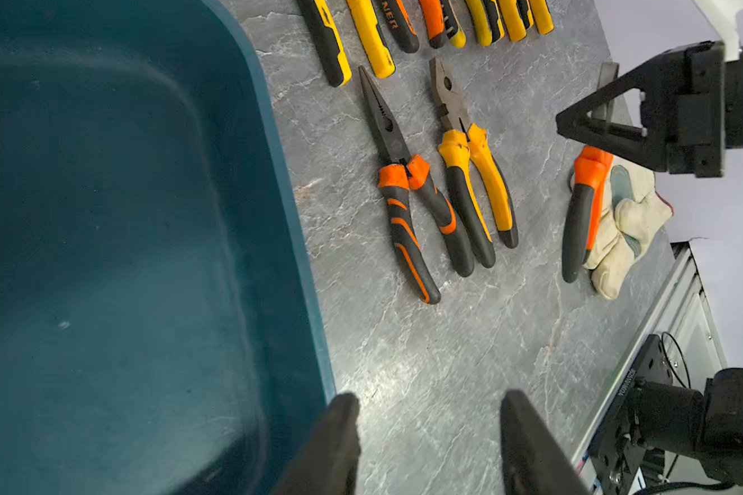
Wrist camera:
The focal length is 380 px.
From the fingertips, how far forward (along the gripper axis) is the yellow-and-black pliers at <464, 145>? Tell me briefly.
22.7 centimetres or so.
Estimate how far the yellow-and-black pliers at <464, 145> sits to the left or right of the gripper tips. Tell me briefly.
3.4 centimetres right or so.
